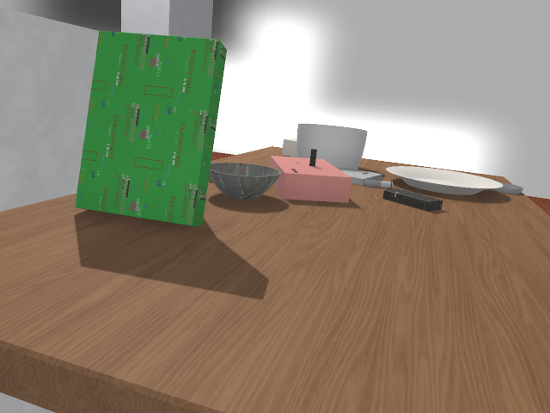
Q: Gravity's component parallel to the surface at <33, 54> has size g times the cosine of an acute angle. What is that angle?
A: 0 degrees
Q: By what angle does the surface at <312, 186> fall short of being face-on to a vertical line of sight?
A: 90 degrees
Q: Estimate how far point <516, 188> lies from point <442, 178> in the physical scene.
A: 5 inches
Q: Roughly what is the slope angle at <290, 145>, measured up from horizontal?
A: 89 degrees
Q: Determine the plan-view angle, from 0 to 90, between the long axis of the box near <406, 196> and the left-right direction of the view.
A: 50 degrees
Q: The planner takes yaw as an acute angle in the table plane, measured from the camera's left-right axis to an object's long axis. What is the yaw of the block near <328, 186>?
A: 83 degrees
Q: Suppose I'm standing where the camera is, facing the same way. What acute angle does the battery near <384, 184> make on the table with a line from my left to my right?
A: 0 degrees
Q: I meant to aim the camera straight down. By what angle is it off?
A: 76 degrees
